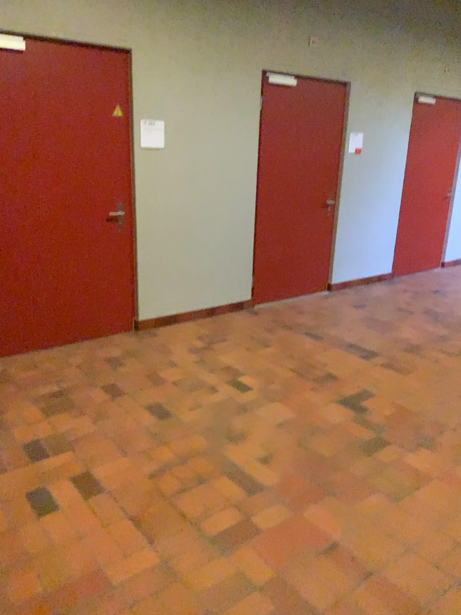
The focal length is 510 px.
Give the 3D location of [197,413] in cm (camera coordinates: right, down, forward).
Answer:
(-19, 66, 303)

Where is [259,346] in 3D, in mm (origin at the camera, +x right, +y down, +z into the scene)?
(237, 360, 4086)

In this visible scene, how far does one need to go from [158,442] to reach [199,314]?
211 cm

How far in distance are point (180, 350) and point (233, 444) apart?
139cm

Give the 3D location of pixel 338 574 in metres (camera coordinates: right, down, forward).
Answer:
(0.41, 1.02, 1.91)

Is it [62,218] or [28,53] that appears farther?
[62,218]

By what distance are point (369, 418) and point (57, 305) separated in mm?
2406

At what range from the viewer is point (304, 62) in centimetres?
475

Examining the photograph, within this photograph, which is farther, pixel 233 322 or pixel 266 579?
pixel 233 322

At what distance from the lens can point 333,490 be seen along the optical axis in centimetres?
239

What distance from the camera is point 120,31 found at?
12.1 feet

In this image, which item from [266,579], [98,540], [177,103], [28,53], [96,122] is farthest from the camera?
[177,103]

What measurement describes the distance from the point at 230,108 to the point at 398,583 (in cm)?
377

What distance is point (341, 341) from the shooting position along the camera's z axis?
13.8 ft

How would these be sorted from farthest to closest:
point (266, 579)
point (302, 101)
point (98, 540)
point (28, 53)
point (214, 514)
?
1. point (302, 101)
2. point (28, 53)
3. point (214, 514)
4. point (98, 540)
5. point (266, 579)

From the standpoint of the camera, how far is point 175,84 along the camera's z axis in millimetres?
4051

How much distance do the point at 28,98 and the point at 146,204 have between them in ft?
3.76

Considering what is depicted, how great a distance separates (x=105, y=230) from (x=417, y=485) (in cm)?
284

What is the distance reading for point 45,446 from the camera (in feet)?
8.66

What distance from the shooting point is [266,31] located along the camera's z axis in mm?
4441

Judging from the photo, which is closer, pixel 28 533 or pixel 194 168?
pixel 28 533

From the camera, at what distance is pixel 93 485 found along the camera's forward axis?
7.69ft

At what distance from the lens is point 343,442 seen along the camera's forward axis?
9.28ft
